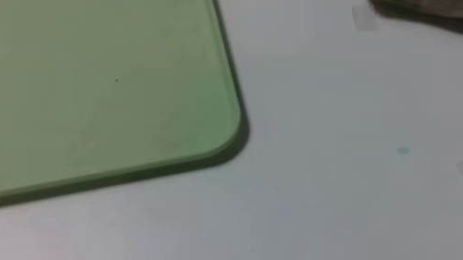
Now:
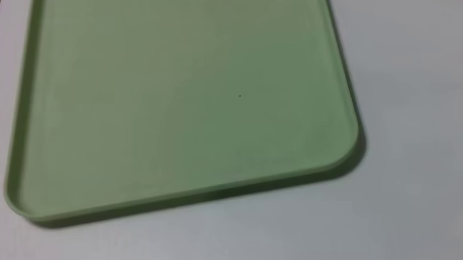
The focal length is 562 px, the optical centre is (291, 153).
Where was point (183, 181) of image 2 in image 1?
[55, 168]
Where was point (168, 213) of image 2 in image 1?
[39, 201]
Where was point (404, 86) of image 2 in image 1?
[287, 72]
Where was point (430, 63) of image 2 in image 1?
[312, 50]
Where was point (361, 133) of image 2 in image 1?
[244, 117]
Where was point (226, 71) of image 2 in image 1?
[104, 52]
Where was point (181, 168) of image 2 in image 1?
[53, 154]
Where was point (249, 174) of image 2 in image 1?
[128, 159]
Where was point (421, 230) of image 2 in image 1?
[302, 212]
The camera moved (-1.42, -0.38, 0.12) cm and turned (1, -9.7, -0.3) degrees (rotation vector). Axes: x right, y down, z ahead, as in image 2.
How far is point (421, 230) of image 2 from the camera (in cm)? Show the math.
Same point in image 1: (302, 212)
Lens distortion: small
Corrected for the turn = (302, 212) rotated by (-1, 9.7, 0.3) degrees = (398, 223)
Shift in x = 398 - 421 = -23 px
Pixels from centre = 398 - 291 = 107 px
Depth = (focal length * move right - pixels from centre * move ahead) / shift = (562 * (-1.42) - 107 * 0.12) / (-23) = (-798.04 - 12.84) / (-23) = -810.88 / (-23) = 35.3 cm
